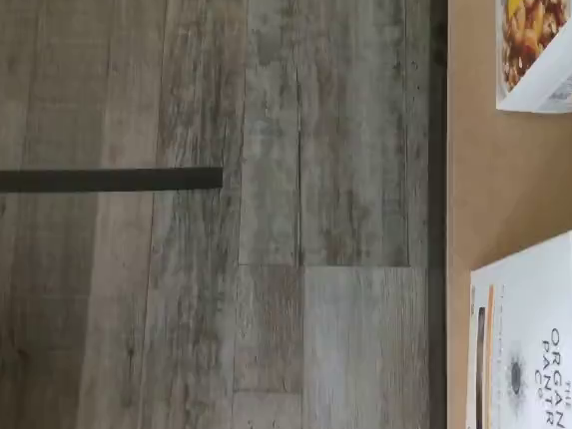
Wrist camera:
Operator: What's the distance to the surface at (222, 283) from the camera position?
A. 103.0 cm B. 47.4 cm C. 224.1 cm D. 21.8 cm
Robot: B
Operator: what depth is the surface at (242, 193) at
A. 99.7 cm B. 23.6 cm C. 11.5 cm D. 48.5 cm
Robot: D
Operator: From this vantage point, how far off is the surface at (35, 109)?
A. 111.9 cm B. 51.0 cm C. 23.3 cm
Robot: B
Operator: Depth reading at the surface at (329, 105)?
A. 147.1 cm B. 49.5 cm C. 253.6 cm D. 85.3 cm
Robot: B
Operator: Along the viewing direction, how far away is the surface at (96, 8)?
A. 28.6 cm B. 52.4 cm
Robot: B
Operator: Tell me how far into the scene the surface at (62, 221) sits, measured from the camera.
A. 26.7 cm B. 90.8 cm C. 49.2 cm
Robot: C
